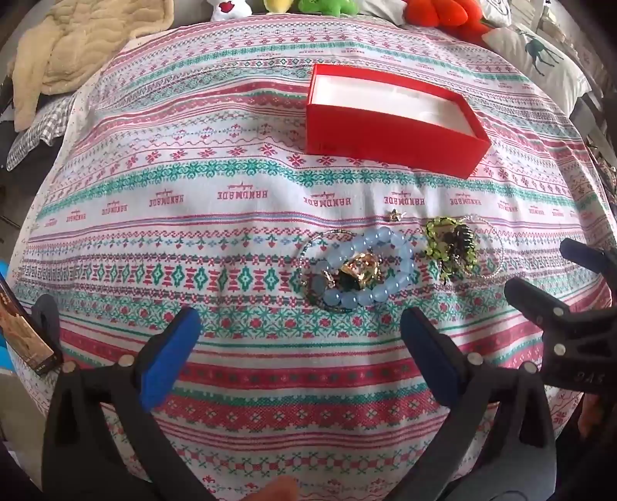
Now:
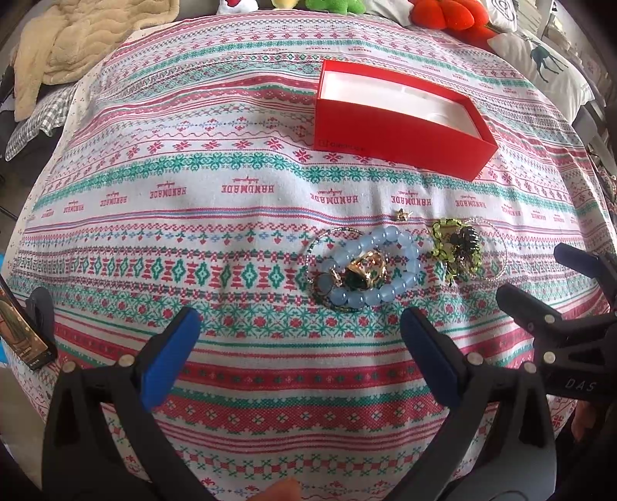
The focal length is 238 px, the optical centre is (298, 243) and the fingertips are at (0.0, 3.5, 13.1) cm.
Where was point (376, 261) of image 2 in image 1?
[369, 262]
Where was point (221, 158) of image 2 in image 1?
[216, 165]
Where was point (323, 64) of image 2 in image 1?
[315, 68]
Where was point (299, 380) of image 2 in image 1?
[294, 379]
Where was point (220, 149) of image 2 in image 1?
[215, 157]
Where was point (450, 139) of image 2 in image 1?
[443, 138]
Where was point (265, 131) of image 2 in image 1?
[259, 137]
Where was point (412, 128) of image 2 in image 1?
[405, 129]
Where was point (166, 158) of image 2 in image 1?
[164, 167]
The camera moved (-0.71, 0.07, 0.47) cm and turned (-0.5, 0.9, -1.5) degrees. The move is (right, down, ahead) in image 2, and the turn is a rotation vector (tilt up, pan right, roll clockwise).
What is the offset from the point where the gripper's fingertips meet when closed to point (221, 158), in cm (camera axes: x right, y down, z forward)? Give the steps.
Same point in image 1: (216, 165)
Lens distortion: small
With the camera's turn undone = (216, 165) rotated by (0.5, -0.9, 1.5) degrees = (214, 160)
Disparity in x = 214 - 221 = -7 px, too small to triangulate
Estimated depth ≈ 17.9 cm
Right of the camera ≈ -6.3 cm
Down from the camera ≈ -7.0 cm
From the fingertips = (right, down, depth) - fingertips = (-6.3, -7.0, 17.9) - (0.0, 3.5, 13.1) = (-6.3, -10.5, 4.8) cm
Is that point where the fingertips would close? no
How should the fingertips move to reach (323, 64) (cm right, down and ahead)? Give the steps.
Same point in image 1: (315, 68)
Lens distortion: too large to triangulate
Estimated depth ≈ 18.9 cm
Right of the camera ≈ 2.5 cm
Down from the camera ≈ -17.9 cm
From the fingertips = (right, down, depth) - fingertips = (2.5, -17.9, 18.9) - (0.0, 3.5, 13.1) = (2.5, -21.4, 5.8) cm
Is that point where the fingertips would close? no
